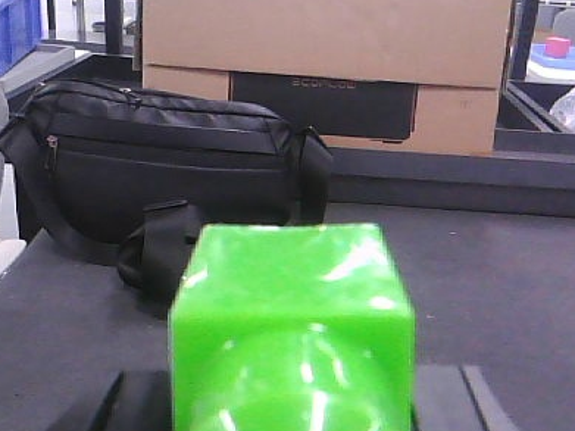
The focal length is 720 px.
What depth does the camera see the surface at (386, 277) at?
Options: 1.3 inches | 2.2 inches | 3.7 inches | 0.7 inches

3.7 inches

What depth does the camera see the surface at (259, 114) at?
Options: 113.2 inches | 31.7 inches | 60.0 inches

31.7 inches

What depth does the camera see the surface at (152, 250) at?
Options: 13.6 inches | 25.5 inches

25.5 inches

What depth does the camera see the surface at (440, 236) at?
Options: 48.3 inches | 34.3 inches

34.3 inches

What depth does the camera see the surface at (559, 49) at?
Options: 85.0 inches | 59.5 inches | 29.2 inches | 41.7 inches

85.0 inches

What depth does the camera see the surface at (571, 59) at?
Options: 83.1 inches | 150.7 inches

83.1 inches

